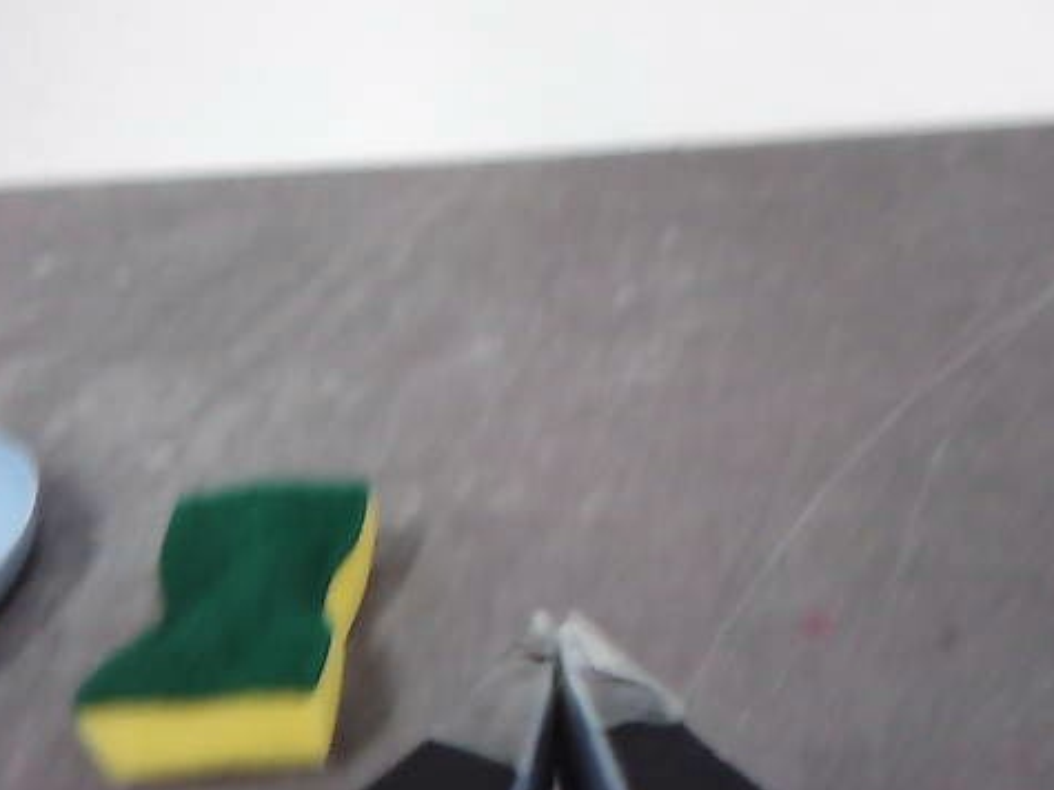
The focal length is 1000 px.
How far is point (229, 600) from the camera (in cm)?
29.6
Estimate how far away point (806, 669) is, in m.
0.29
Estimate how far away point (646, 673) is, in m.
0.30
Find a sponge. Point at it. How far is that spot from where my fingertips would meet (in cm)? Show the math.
Where the fingertips would meet: at (558, 647), depth ≈ 13.4 cm
Sponge: at (227, 689), depth ≈ 27.2 cm
Ahead = object depth - fingertip depth = 27.2 - 13.4 = 13.8 cm
Right of the fingertips ≈ -9.0 cm
Down from the fingertips ≈ 3.8 cm
Distance = √(ahead² + right² + down²) = √(13.8² + (-9.0)² + 3.8²) = 16.9 cm
